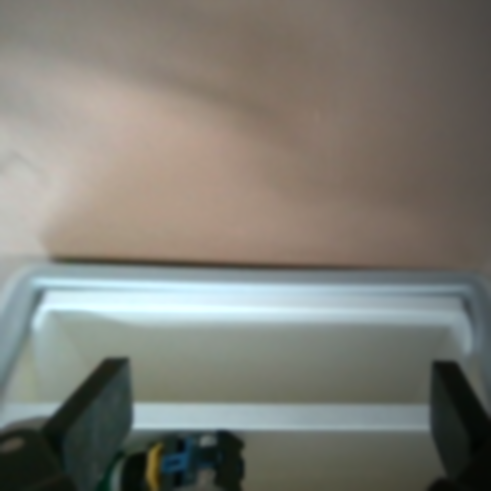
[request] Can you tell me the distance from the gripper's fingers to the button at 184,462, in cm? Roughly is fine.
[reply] approx 13 cm
